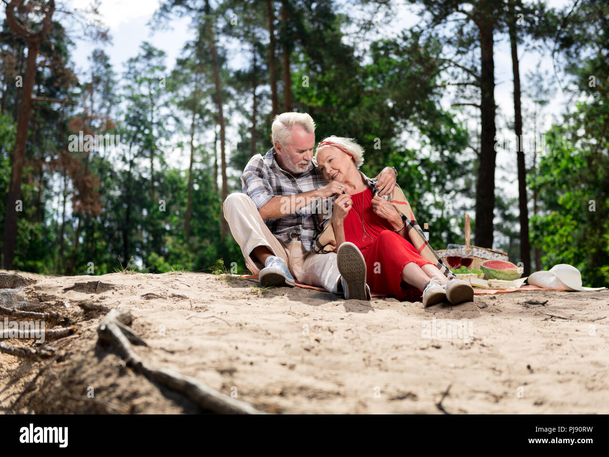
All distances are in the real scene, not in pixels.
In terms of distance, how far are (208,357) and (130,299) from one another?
1302mm

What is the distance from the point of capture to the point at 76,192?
14.6 metres

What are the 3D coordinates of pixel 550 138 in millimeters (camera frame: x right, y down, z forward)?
(8927, -3267, 16593)

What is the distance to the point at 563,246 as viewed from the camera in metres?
15.0

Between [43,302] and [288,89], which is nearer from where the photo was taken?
[43,302]

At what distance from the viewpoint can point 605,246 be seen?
1235 centimetres

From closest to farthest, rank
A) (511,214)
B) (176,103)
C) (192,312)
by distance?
(192,312), (176,103), (511,214)

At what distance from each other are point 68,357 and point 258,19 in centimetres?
1457

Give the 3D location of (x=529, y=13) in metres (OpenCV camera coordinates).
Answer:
(4.61, -4.40, 9.37)

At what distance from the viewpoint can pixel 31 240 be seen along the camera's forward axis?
1591 cm

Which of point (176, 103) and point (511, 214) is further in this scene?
point (511, 214)

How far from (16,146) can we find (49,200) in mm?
13175

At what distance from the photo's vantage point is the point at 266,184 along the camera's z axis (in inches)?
158

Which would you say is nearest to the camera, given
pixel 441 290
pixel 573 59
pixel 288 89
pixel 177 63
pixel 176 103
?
pixel 441 290

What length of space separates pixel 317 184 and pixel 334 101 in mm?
11668

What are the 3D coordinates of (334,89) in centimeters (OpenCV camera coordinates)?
(85, -399, 1312)

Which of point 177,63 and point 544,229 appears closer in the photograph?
point 544,229

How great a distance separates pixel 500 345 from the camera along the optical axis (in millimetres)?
2286

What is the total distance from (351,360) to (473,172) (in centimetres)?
2436

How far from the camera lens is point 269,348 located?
2042 millimetres

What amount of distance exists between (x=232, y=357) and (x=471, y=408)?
93cm

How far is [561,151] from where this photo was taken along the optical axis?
1603 centimetres
